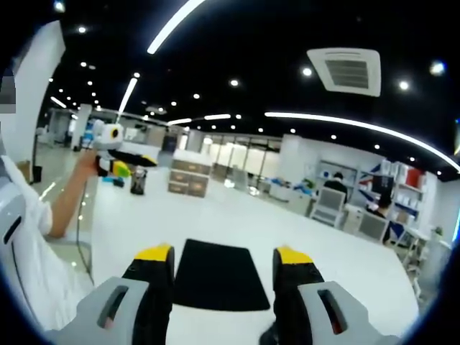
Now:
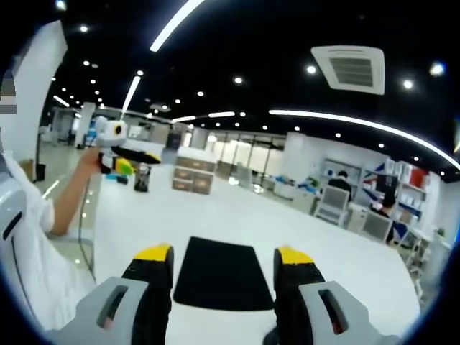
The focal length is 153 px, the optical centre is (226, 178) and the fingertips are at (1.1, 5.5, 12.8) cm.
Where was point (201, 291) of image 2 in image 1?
[198, 292]
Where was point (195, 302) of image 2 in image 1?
[193, 303]
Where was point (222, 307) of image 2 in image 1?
[219, 307]
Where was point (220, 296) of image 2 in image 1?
[216, 297]
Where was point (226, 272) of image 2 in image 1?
[222, 274]
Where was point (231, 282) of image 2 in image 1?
[227, 284]
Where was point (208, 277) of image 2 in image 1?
[205, 279]
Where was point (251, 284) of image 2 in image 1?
[247, 285]
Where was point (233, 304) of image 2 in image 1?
[230, 305]
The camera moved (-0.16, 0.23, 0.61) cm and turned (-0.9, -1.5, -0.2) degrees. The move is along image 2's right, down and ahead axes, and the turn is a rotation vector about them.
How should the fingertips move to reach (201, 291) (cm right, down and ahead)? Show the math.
Same point in image 1: (198, 292)
Lens distortion: too large to triangulate
Estimated depth: about 24.0 cm
Right of the camera: about -5.0 cm
Down from the camera: about 22.7 cm
Offset = (right, down, depth) - fingertips = (-5.0, 22.7, 24.0) - (1.1, 5.5, 12.8) = (-6.1, 17.2, 11.2) cm
Would the fingertips close on that exact spot? no
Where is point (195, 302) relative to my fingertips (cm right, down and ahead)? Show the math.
Same point in image 1: (193, 303)
Lens distortion: too large to triangulate
Estimated depth: about 20.8 cm
Right of the camera: about -5.7 cm
Down from the camera: about 23.0 cm
Offset = (right, down, depth) - fingertips = (-5.7, 23.0, 20.8) - (1.1, 5.5, 12.8) = (-6.8, 17.5, 8.0) cm
Would the fingertips close on that exact spot? no
